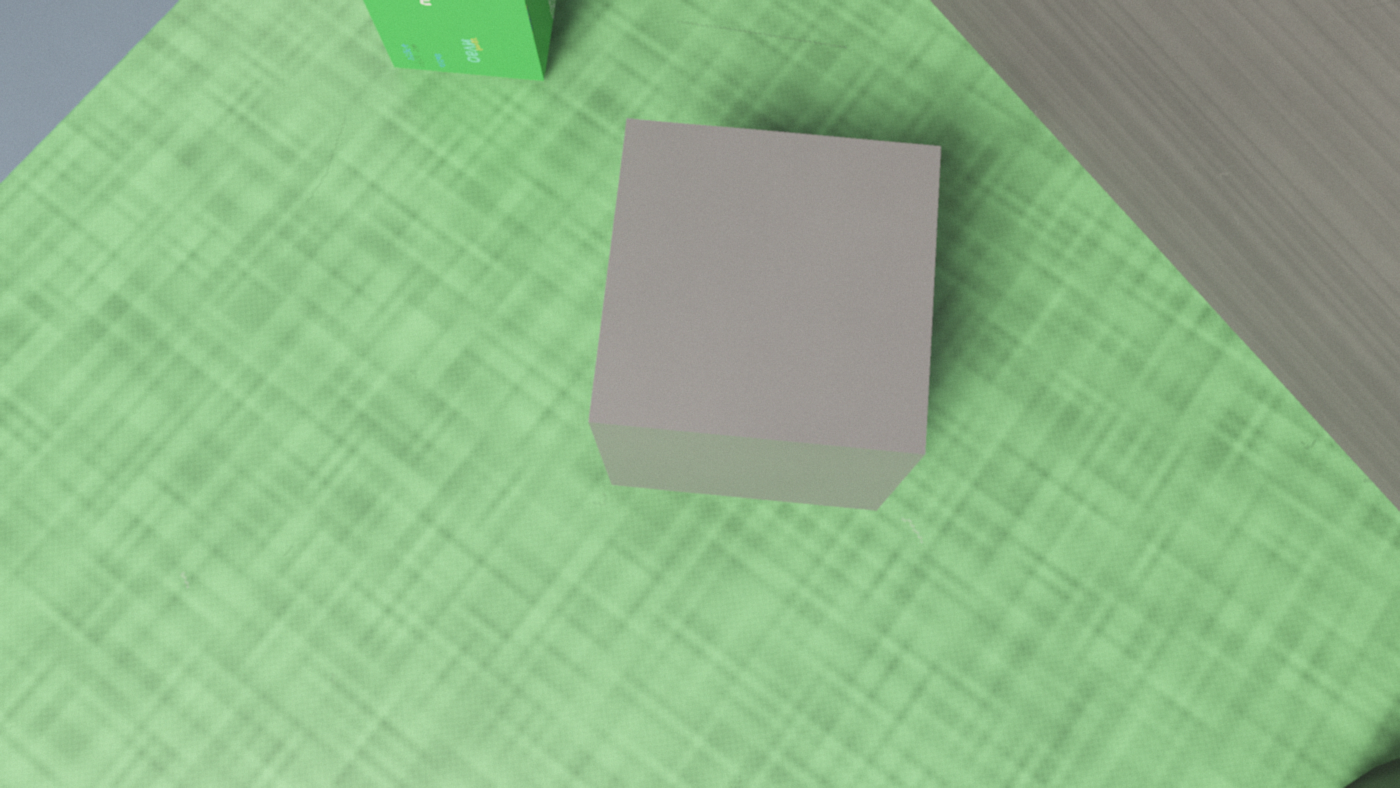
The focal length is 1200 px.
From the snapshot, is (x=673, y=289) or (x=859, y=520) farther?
(x=859, y=520)

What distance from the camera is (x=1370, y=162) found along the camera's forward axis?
0.209m

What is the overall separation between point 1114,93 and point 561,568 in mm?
158

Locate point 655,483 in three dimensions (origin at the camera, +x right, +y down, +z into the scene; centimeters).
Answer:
(-1.0, 1.9, 26.0)

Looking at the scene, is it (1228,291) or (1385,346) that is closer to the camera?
(1385,346)

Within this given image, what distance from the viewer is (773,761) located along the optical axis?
0.825 feet

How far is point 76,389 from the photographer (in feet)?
0.893

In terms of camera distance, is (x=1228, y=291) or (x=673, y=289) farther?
(x=1228, y=291)

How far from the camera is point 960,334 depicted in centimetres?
27.6

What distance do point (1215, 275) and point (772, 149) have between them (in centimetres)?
11.3

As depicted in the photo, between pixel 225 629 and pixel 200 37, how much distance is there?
145 mm

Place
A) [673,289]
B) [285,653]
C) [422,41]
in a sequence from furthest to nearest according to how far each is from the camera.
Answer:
1. [422,41]
2. [285,653]
3. [673,289]

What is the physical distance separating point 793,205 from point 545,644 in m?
0.108

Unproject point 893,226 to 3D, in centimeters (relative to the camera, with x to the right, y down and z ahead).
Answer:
(3.5, -3.1, 21.9)

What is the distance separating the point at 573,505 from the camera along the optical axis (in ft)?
0.871

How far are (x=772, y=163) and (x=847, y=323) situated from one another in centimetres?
3.4

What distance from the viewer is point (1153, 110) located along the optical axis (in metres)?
0.251

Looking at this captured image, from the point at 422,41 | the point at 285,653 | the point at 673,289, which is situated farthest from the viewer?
the point at 422,41

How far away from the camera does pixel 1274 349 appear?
267 mm

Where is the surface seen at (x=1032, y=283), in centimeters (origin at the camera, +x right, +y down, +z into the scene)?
(7.7, -2.6, 27.9)

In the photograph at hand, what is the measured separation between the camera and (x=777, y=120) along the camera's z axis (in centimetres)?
29.0

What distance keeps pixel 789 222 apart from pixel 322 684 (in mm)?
139

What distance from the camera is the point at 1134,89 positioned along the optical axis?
0.827 ft
